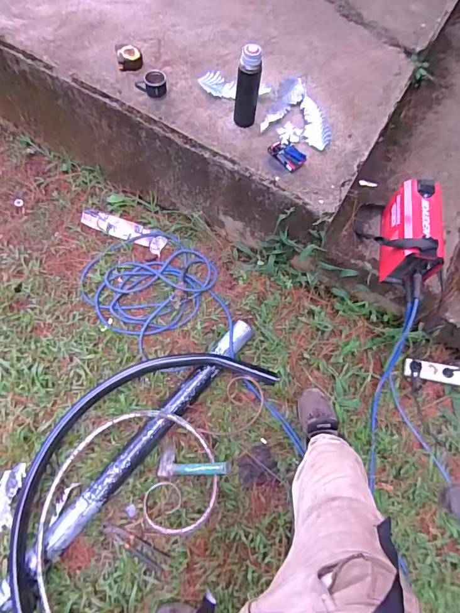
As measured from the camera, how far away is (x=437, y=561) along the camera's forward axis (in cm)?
116.7

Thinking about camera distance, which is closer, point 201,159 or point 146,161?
point 201,159

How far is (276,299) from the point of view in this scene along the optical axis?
1416 millimetres

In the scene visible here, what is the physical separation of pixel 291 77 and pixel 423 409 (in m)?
1.157

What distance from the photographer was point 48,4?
1303mm

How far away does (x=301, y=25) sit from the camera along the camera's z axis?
1357mm

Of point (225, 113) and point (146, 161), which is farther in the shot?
point (146, 161)

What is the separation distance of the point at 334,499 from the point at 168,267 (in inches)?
40.66

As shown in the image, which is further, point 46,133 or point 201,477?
point 46,133

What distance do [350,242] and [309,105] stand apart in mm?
435

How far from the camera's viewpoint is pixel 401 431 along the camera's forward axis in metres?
1.300

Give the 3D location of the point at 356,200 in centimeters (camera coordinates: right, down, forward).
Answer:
(40.8, -34.1, 127.1)

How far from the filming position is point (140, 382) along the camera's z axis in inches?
52.21

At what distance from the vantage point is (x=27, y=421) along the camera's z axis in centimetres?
126.3

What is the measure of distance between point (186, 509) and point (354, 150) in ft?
3.942

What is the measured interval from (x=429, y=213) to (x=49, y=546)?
1410 mm

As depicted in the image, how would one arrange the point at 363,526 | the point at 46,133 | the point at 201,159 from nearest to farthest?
the point at 363,526
the point at 201,159
the point at 46,133

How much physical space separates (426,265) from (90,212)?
117.4 cm

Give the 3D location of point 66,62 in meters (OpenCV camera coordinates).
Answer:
(-0.508, -0.758, 1.225)

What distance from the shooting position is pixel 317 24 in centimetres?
136.7

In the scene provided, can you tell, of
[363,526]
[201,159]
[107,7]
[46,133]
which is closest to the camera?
[363,526]

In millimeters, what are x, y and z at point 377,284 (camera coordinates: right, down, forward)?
(462, -68, 1237)

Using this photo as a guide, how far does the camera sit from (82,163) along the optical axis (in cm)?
154.7
